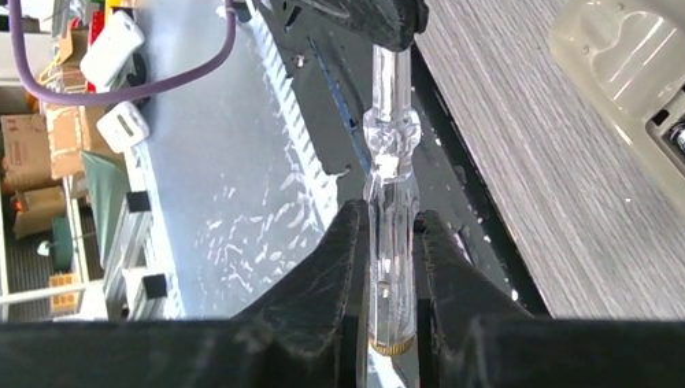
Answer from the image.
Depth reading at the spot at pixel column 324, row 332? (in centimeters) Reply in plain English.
Somewhere near 7.1 centimeters.

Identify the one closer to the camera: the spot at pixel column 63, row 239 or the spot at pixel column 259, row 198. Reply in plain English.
The spot at pixel column 259, row 198, by the look of it.

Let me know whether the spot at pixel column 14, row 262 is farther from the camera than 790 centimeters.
no

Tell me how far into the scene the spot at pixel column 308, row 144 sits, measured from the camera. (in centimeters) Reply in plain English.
Depth: 39.6 centimeters.

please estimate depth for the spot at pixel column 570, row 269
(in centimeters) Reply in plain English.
Estimated at 22.6 centimeters.

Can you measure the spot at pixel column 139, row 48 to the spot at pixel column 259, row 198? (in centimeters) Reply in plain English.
Best guess: 39.8 centimeters.

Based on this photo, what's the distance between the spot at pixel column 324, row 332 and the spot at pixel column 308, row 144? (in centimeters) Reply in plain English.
About 32.9 centimeters apart.

